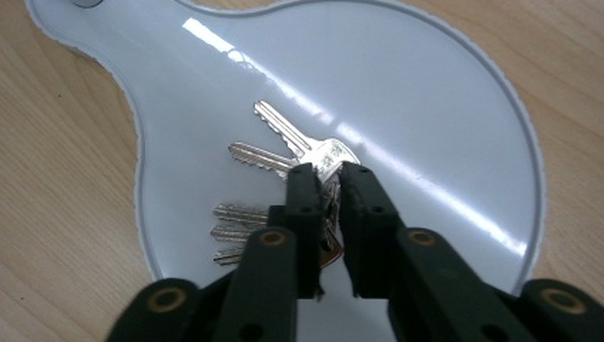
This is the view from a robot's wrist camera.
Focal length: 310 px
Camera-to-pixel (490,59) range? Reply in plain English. The range from the camera to pixel (490,59) is 5.3 inches.
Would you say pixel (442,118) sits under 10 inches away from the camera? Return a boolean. True
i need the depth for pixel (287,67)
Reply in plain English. Pixel (287,67) lies at roughly 5.3 inches from the camera.
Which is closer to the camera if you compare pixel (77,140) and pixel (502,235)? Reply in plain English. In the depth comparison of pixel (77,140) and pixel (502,235), the closer one is pixel (502,235).
